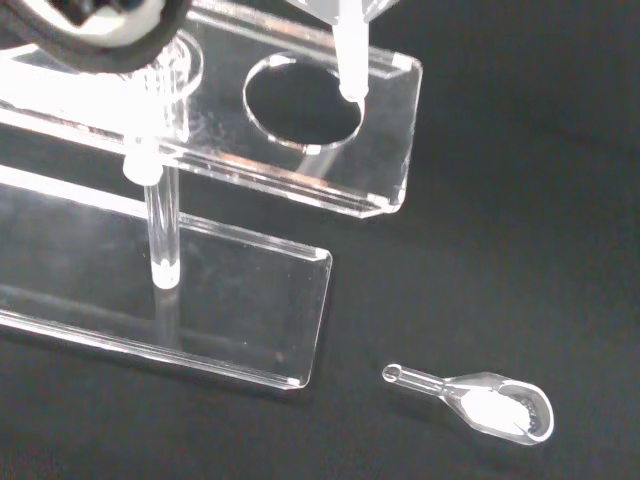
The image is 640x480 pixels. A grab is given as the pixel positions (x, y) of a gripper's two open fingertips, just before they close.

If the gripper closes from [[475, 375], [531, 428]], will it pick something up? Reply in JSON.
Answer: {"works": false, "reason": "too_narrow"}

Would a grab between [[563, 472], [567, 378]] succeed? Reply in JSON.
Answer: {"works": false, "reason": "misses"}

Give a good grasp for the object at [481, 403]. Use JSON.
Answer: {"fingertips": [[495, 450], [504, 356]]}

